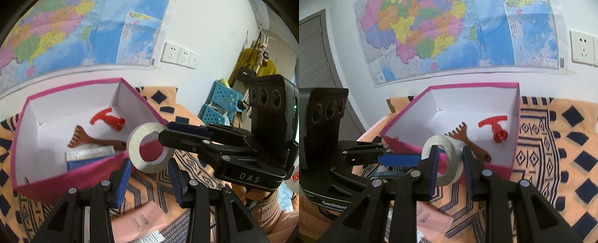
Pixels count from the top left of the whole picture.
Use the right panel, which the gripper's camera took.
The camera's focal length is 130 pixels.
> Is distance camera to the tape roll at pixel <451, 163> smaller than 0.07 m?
no
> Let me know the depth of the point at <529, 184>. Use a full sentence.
The depth at the point at <529, 184> is 0.061 m.
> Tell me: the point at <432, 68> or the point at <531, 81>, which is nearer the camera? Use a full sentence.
In this photo, of the point at <432, 68> and the point at <531, 81>, the one closer to the camera is the point at <531, 81>.
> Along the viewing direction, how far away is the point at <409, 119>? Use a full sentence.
The point at <409, 119> appears at a camera distance of 0.365 m.
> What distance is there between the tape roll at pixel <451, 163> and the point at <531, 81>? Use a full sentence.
The point at <531, 81> lies at a distance from the tape roll at pixel <451, 163> of about 0.323 m.
